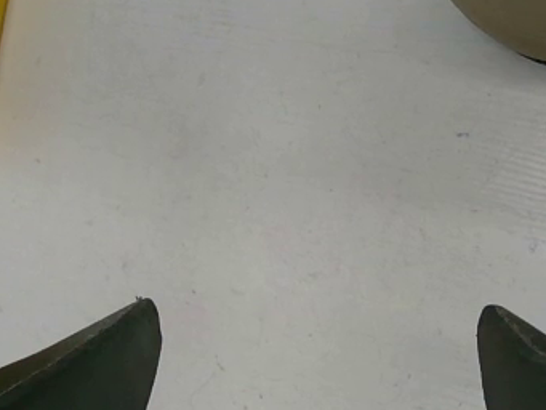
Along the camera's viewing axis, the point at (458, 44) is 37 cm out.
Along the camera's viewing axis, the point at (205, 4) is 47 cm out.
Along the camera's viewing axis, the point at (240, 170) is 44 cm out.
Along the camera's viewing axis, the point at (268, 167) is 43 cm out.
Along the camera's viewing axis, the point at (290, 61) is 43 cm out.
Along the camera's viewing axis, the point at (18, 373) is 10 cm out.
